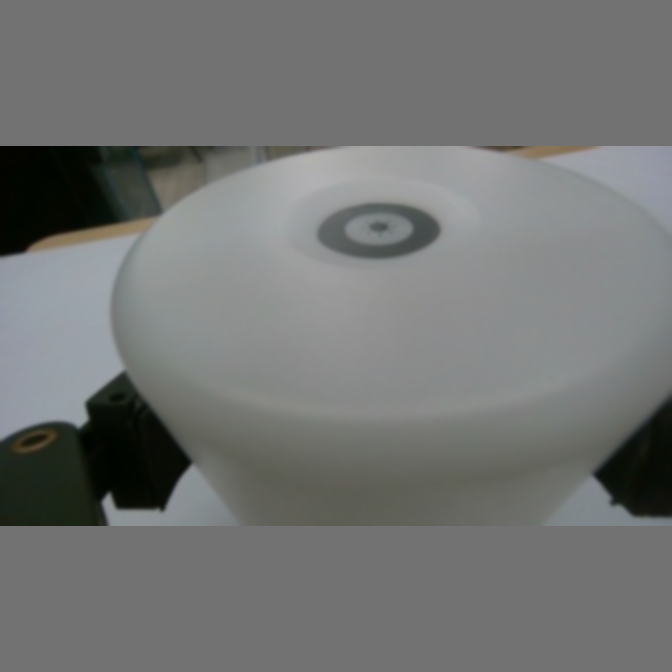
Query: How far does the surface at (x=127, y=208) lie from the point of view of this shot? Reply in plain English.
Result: About 134.7 centimeters from the camera.
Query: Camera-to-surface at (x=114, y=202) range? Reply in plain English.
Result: Roughly 123.0 centimeters.
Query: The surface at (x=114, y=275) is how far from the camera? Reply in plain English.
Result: It's about 28.8 centimeters away.
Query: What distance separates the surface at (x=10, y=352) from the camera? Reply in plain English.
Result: About 22.7 centimeters from the camera.
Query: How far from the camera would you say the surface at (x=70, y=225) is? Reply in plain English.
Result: About 106.8 centimeters.
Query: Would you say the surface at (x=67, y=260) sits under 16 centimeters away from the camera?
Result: nope
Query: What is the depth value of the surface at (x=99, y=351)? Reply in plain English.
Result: That's 22.1 centimeters.
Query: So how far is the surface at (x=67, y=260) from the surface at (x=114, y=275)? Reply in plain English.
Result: Roughly 6.8 centimeters.
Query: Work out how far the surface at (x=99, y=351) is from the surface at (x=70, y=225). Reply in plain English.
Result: My estimate is 114.2 centimeters.
